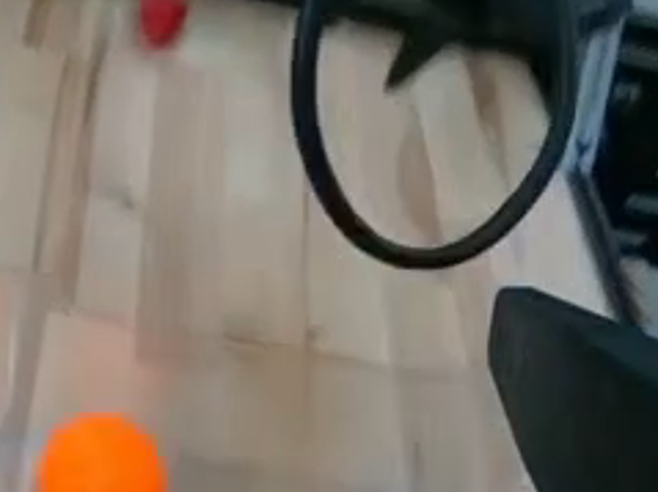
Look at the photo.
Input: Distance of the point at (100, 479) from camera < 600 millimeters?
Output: Yep.
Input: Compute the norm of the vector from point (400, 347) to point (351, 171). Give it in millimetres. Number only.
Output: 113
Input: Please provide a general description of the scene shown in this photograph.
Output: The photograph shows a somewhat blurred view of a pale wooden surface made of planks or strips. A bright orange rounded object and a red object are visible on the left side, while a black cable curves down from the top. Dark parts, probably belonging to the gripper and other equipment, appear along the right and upper edges.
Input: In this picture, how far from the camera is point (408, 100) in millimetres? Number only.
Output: 626
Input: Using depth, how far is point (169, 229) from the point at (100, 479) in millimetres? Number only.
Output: 190
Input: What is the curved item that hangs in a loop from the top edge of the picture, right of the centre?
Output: A black cable or tube
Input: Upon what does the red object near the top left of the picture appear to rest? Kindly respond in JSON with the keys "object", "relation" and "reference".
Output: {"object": "red object", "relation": "on", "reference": "pale wooden surface"}
